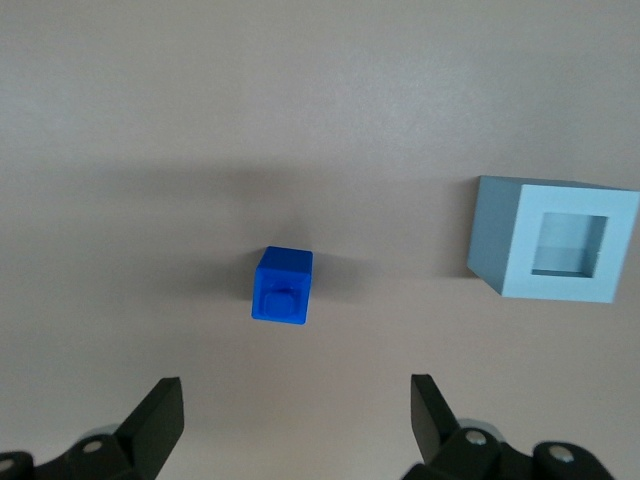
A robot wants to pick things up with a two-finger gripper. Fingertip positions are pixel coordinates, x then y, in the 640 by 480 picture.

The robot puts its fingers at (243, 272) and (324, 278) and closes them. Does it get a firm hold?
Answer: Yes

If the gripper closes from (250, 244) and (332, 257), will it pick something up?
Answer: No

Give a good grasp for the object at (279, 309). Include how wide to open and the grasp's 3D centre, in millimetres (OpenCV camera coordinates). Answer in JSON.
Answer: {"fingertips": [[243, 284], [321, 292]], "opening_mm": 68, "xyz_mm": [-36, 42, 335]}

